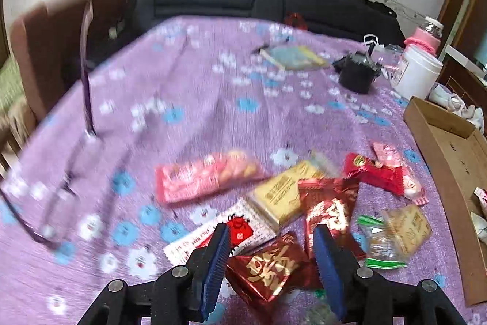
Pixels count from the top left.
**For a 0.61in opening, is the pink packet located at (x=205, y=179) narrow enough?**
No

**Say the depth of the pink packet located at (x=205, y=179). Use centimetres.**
Approximately 17.0cm

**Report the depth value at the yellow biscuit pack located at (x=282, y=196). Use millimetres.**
Approximately 178mm

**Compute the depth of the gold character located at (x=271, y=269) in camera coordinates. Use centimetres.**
Approximately 12.3cm

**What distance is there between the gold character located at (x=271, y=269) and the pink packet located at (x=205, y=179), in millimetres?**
Approximately 86mm

